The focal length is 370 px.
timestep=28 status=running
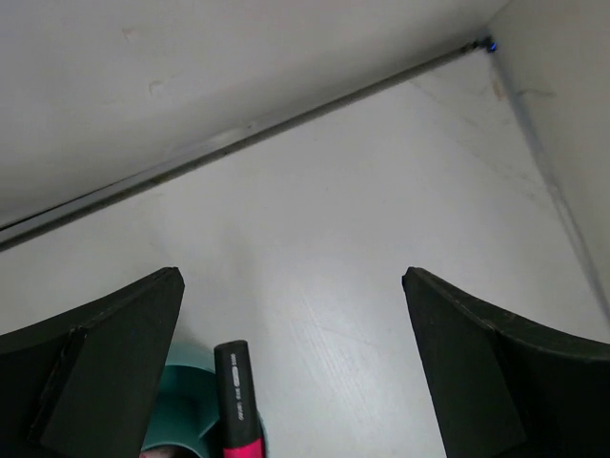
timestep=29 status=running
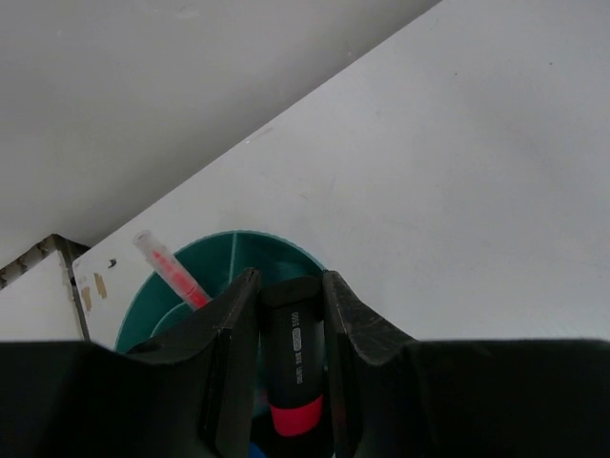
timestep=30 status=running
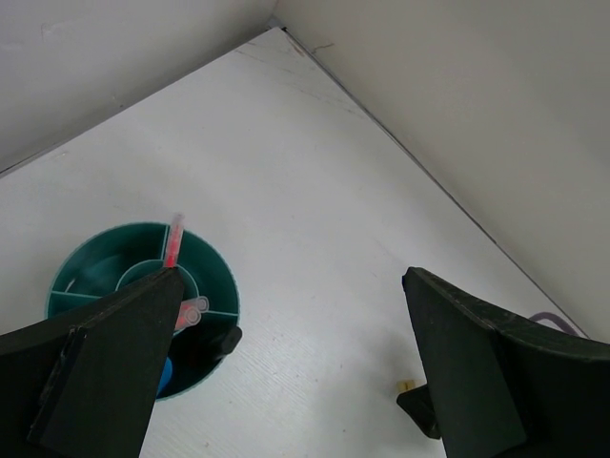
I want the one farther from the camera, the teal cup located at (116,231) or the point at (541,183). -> The point at (541,183).
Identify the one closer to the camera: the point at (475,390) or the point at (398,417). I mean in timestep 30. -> The point at (475,390).
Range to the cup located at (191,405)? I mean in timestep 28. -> Around 29.6 centimeters.
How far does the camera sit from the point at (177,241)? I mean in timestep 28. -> Around 35.8 centimeters.
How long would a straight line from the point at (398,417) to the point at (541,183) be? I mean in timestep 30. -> Around 47.2 centimeters.
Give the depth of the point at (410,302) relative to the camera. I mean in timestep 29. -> Around 26.7 centimeters.
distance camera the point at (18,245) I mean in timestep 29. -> Around 38.5 centimeters.
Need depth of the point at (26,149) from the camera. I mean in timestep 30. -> Around 41.3 centimeters.
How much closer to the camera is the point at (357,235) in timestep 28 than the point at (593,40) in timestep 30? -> 8.2 centimeters.
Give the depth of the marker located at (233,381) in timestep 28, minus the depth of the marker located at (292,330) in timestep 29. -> 11.4 centimeters.
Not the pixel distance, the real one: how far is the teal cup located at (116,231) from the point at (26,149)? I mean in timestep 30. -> Around 20.0 centimeters.
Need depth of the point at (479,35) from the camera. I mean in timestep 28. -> Around 51.3 centimeters.
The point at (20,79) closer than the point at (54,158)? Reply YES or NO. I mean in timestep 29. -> YES.
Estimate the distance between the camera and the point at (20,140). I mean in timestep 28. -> Around 24.0 centimeters.
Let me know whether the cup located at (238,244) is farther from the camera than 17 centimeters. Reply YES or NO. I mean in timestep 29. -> YES.
